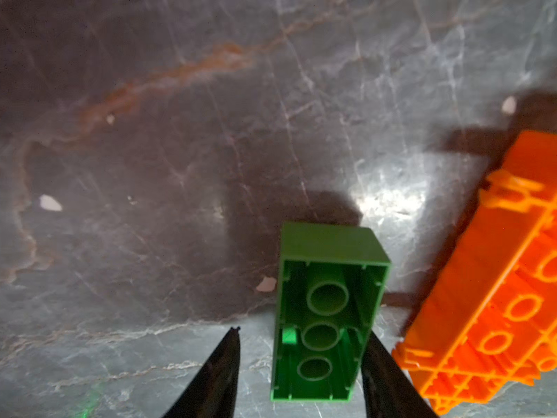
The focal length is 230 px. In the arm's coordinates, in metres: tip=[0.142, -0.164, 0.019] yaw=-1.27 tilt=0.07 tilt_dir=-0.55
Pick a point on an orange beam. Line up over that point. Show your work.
Orange beam: at (531, 274)
Where the gripper would land: (299, 339)
Error right in the image ≈ 0.071 m
Error up in the image ≈ 0.037 m
Image right, in the arm's axes = (cos(yaw), sin(yaw)) = (cos(-1.27), sin(-1.27)) = (0.296, -0.955)
Image up, in the arm's axes = (-sin(yaw), cos(yaw)) = (0.955, 0.296)
Move = error right · image right + error up · image up = 0.071 · (0.296, -0.955) + 0.037 · (0.955, 0.296) = (0.056, -0.057) m
New position = tip + move = (0.142, -0.164) + (0.056, -0.057) = (0.198, -0.221) m
Distance to move = √(0.056² + (-0.057)²) = 0.080 m
Lined up already (within 0.02 m)? 0.080 ≥ 0.02, so no
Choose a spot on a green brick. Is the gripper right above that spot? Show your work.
Green brick: at (324, 311)
Where the gripper would land: (299, 339)
Error right in the image ≈ 0.007 m
Error up in the image ≈ 0.026 m
Image right, in the arm's axes = (cos(yaw), sin(yaw)) = (cos(-1.27), sin(-1.27)) = (0.296, -0.955)
Image up, in the arm's axes = (-sin(yaw), cos(yaw)) = (0.955, 0.296)
Move = error right · image right + error up · image up = 0.007 · (0.296, -0.955) + 0.026 · (0.955, 0.296) = (0.027, 0.001) m
New position = tip + move = (0.142, -0.164) + (0.027, 0.001) = (0.169, -0.163) m
Distance to move = √(0.027² + 0.001²) = 0.027 m
Lined up (within 0.02 m)? 0.027 ≥ 0.02, so no
